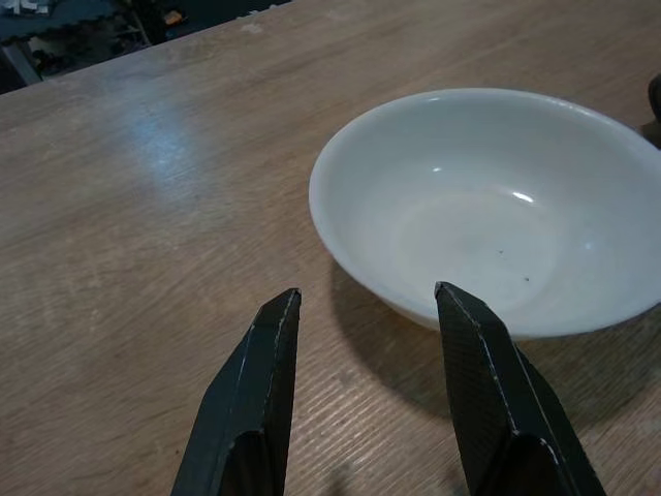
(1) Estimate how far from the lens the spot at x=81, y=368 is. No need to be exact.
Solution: 18 centimeters
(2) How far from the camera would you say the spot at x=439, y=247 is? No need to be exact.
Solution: 20 centimeters
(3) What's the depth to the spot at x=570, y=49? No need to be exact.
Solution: 33 centimeters
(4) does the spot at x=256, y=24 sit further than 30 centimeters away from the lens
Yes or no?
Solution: yes
